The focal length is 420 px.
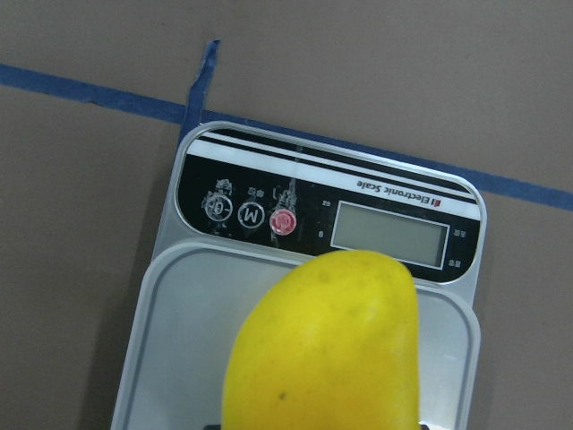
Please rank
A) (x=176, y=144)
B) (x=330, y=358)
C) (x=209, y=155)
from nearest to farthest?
(x=330, y=358), (x=209, y=155), (x=176, y=144)

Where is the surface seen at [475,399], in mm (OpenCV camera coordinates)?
(98, 94, 214)

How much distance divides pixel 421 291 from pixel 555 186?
0.108 metres

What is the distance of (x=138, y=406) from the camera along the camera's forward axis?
16.5cm

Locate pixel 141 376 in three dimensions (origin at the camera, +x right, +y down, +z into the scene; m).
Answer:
(-0.057, 0.064, 0.165)

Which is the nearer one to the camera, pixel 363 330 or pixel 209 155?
pixel 363 330

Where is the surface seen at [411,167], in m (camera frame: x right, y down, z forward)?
(0.059, -0.023, 0.195)

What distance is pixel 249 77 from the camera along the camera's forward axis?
0.688ft

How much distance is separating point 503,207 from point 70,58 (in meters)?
0.233

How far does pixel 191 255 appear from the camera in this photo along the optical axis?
0.554 ft

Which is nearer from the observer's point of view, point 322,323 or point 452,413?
point 322,323

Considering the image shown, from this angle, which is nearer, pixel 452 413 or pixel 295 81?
pixel 452 413

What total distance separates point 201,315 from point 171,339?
0.015 m

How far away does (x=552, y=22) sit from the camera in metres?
0.229

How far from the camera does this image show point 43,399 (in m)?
0.194

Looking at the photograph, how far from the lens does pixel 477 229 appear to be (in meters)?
0.197

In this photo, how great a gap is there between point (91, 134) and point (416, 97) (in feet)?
0.543

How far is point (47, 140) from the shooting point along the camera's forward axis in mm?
198

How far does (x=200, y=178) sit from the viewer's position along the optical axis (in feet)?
0.601

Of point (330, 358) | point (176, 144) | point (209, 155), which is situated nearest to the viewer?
point (330, 358)

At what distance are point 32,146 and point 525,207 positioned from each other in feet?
0.829

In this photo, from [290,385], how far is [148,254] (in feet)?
0.339

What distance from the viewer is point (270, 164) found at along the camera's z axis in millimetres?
187
